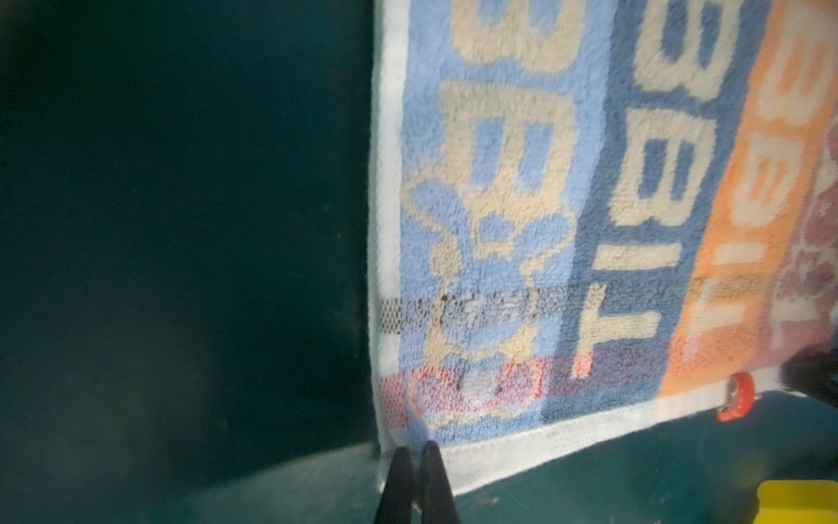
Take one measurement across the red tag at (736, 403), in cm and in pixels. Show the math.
True size ≈ 2.7 cm
Opposite edges: (730, 421), (749, 373)
Size in pixels = √((749 − 730)² + (421 − 373)²) = 52 px
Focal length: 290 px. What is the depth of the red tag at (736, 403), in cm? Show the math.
Distance from the camera = focal length × true size / size in pixels = 290 × 2.7 / 52 = 15.1 cm
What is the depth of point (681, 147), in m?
0.094
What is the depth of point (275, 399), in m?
0.090
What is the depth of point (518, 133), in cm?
7.9
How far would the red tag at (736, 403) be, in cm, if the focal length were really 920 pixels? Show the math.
Distance from the camera = focal length × true size / size in pixels = 920 × 2.7 / 52 = 47.8 cm
